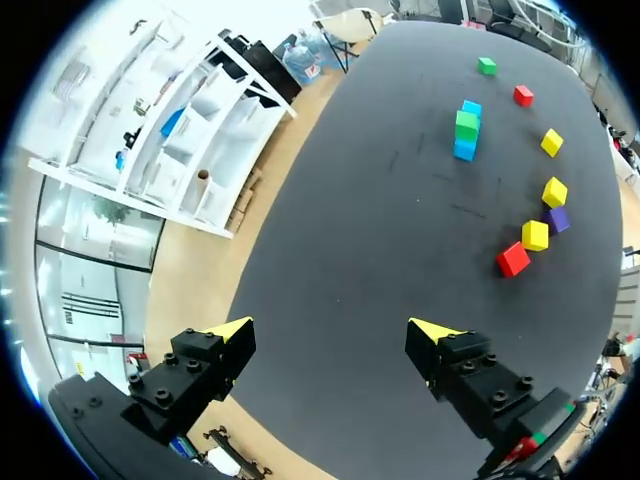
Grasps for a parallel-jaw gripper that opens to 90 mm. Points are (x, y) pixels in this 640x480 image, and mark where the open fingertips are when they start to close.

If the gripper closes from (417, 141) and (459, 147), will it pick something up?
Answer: No

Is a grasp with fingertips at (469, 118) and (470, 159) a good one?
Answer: Yes

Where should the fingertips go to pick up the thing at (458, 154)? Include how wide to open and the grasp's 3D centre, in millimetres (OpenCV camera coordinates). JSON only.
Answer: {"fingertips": [[448, 132], [483, 141]], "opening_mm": 54, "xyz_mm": [190, -150, 220]}

